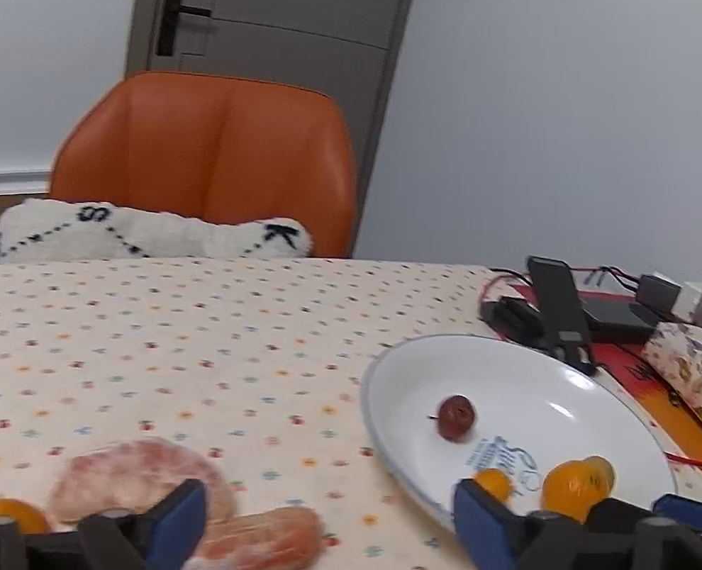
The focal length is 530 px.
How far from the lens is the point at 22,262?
64.2 cm

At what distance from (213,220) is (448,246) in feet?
2.843

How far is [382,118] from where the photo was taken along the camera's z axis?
1.860 m

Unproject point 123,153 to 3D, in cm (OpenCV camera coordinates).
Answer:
(-35.6, -21.9, 76.8)

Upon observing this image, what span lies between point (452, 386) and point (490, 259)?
1.065 meters

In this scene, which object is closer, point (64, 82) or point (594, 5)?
point (594, 5)

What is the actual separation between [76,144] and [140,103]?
0.123m

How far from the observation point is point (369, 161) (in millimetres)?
1916

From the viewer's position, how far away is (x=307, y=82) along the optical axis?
1.695 meters

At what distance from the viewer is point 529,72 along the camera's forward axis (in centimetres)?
122.2

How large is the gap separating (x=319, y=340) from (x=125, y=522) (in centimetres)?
31.8

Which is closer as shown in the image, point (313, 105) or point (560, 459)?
point (560, 459)

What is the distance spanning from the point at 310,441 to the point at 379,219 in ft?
5.335

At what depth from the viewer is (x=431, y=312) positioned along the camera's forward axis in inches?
19.56

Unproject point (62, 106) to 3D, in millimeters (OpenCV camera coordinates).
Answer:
(-874, -583, 1394)

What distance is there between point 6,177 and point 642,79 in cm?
174.1

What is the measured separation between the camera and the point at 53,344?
0.331 m

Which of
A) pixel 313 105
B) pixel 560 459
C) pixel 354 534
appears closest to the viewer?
pixel 354 534

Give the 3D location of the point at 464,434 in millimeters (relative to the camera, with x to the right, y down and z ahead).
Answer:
(72, 92, 314)

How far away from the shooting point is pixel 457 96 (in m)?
1.487

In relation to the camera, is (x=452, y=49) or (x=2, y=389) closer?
(x=2, y=389)

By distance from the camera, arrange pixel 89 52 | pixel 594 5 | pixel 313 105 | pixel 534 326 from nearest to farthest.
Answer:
1. pixel 534 326
2. pixel 313 105
3. pixel 594 5
4. pixel 89 52

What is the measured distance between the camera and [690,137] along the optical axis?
0.836 m
